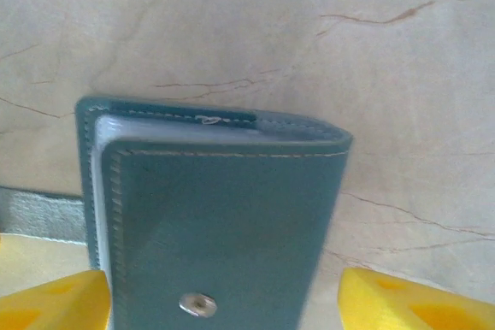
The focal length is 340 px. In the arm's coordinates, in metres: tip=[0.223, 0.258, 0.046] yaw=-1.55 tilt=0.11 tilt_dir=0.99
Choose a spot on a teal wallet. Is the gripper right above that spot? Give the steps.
Teal wallet: pixel (221, 227)
Going straight down, the gripper lands at: (224, 267)
Offset right in the picture: about -0.001 m
Offset up in the picture: about 0.014 m
Picture right, in the arm's axes = (cos(yaw), sin(yaw)) = (cos(-1.55), sin(-1.55)) = (0.021, -1.000)
Picture up, in the arm's axes = (-sin(yaw), cos(yaw)) = (1.000, 0.021)
Move = offset right * picture right + offset up * picture up = -0.001 * (0.021, -1.000) + 0.014 * (1.000, 0.021) = (0.014, 0.001) m
New position = tip + move = (0.223, 0.258) + (0.014, 0.001) = (0.237, 0.259) m
Length of the move = sqrt(0.014^2 + 0.001^2) = 0.014 m
Lined up (within 0.02 m)? 0.014 < 0.02, so yes
